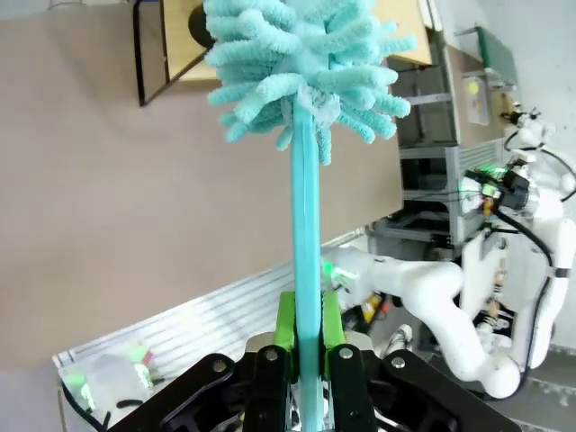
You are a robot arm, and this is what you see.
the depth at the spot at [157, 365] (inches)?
28.0 inches.
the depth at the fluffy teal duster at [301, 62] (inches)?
4.4 inches.
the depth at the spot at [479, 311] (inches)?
82.5 inches.
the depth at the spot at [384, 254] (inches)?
96.6 inches.
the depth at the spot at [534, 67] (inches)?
86.4 inches.
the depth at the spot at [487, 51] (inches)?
54.3 inches.
